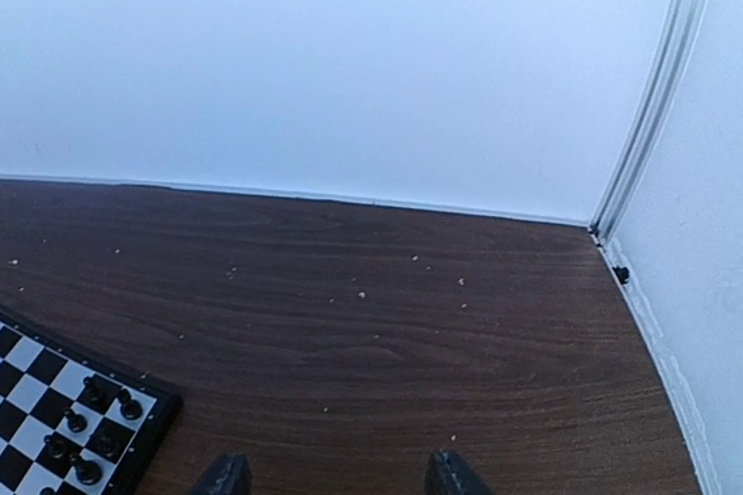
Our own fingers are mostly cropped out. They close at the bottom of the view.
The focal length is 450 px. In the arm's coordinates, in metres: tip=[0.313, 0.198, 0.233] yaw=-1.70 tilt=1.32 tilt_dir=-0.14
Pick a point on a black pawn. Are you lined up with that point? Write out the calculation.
Black pawn: pixel (131, 407)
Spot straight below the gripper: below the image
Offset right in the image ≈ -0.151 m
Offset up in the image ≈ 0.119 m
Image right, in the arm's axes = (cos(yaw), sin(yaw)) = (cos(-1.70), sin(-1.70)) = (-0.129, -0.992)
Image up, in the arm's axes = (-sin(yaw), cos(yaw)) = (0.992, -0.129)
Move = offset right · image right + offset up · image up = -0.151 · (-0.129, -0.992) + 0.119 · (0.992, -0.129) = (0.138, 0.134) m
Goal = tip + move = (0.313, 0.198) + (0.138, 0.134) = (0.451, 0.332) m
Length of the move = √(0.138² + 0.134²) = 0.192 m
Lined up (within 0.02 m)? 0.192 ≥ 0.02, so no
